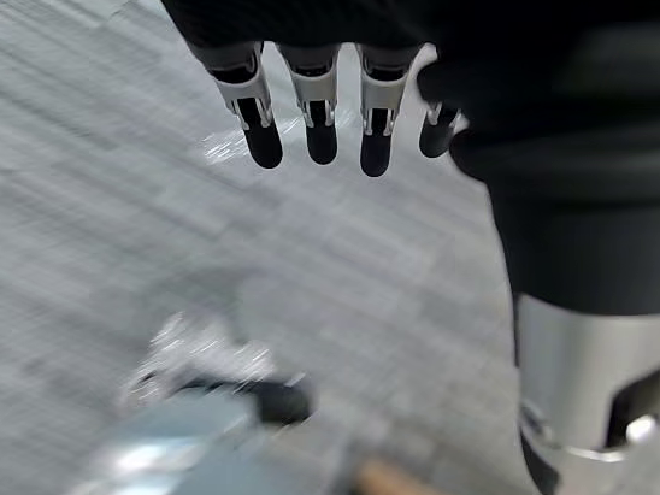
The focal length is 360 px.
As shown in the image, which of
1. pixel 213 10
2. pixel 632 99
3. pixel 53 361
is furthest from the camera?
pixel 53 361

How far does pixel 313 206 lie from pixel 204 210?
7.58 inches

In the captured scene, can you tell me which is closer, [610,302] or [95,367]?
[610,302]

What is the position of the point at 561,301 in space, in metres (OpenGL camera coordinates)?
(0.042, -0.010, -0.066)

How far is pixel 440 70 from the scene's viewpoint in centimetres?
6.0

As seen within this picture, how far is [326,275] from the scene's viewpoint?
64.3 cm

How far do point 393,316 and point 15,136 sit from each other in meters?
0.69

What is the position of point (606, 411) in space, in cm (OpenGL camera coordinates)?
(5.4, -3.2, -7.1)

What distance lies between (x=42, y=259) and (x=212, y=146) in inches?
12.46

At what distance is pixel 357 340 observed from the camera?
626 millimetres

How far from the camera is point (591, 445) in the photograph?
7.5 centimetres

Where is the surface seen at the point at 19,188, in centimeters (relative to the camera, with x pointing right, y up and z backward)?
(-48.0, 9.1, -56.4)

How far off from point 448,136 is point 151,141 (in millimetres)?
600

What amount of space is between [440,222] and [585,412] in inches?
27.23

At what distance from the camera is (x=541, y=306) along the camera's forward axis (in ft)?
0.23

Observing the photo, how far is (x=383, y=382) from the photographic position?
61.9cm

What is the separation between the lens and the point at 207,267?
23.41 inches

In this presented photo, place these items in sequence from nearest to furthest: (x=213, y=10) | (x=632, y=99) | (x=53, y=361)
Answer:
(x=632, y=99) → (x=213, y=10) → (x=53, y=361)

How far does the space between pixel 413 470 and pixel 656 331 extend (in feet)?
2.08

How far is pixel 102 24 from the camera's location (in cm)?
68.4

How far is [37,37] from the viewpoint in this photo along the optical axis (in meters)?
0.64

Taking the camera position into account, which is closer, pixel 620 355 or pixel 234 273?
pixel 620 355

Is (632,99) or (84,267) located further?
(84,267)
